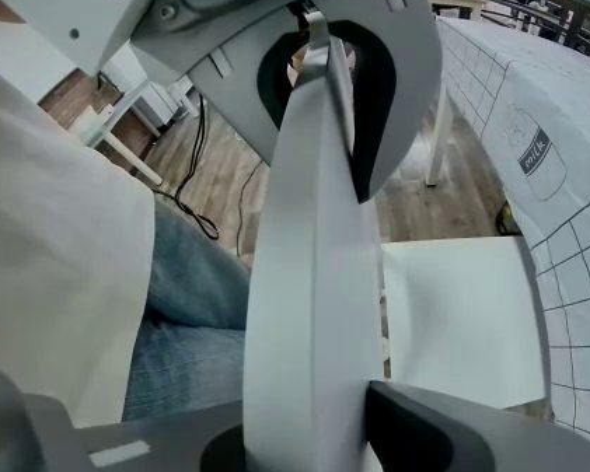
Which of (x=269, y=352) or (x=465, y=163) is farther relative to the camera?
(x=465, y=163)

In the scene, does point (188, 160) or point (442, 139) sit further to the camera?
point (188, 160)

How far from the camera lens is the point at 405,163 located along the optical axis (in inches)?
41.80

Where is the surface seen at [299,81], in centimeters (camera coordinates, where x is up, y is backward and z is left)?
(8.5, -10.9, 0.1)

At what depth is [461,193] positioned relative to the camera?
86.0 centimetres

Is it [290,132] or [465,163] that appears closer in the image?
[290,132]

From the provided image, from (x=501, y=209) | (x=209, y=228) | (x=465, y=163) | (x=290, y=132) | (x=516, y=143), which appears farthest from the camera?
(x=209, y=228)

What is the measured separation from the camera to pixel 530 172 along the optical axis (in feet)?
0.725

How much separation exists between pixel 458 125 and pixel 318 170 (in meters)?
1.637

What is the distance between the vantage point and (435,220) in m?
0.842

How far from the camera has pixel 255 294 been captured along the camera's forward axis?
60 millimetres

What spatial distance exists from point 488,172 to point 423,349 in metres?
1.144

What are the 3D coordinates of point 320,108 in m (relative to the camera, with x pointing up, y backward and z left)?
(0.061, -0.096, -0.009)

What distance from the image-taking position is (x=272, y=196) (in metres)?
0.076

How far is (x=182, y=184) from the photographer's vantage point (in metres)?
1.745

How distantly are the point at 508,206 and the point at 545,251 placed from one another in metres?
0.749

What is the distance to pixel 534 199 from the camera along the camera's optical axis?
0.216m

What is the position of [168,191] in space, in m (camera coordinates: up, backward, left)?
(0.402, -1.790, 1.078)

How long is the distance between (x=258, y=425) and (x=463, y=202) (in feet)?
3.822

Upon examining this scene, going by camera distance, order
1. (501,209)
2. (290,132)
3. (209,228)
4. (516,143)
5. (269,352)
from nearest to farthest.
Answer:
(269,352), (290,132), (516,143), (501,209), (209,228)

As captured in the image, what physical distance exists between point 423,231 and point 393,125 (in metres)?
0.917

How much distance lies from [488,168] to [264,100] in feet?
4.515

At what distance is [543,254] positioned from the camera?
0.199 meters
